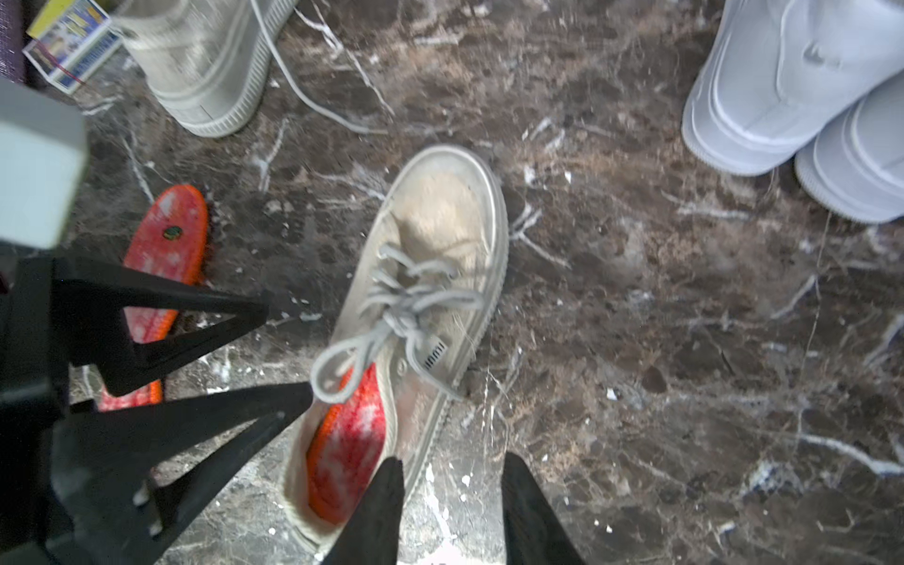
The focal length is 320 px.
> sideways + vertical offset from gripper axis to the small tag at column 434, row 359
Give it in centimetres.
The gripper should go 1 cm left and 3 cm down.
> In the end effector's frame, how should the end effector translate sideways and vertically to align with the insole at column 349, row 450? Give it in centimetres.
The in-plane displacement from the gripper axis to the insole at column 349, row 450 amounts to 6 cm left and 8 cm down.
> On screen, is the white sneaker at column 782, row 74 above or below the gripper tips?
The white sneaker at column 782, row 74 appears above the gripper tips in the photo.
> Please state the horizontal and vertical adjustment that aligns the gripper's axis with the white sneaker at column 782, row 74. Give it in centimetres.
Go 18 cm right and 11 cm up.
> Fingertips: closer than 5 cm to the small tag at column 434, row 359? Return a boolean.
false
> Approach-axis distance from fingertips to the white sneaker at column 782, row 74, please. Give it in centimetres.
14 cm ahead.
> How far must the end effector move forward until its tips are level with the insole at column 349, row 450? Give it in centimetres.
About 7 cm, forward only.
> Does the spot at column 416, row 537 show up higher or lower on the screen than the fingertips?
The spot at column 416, row 537 is lower in the frame.
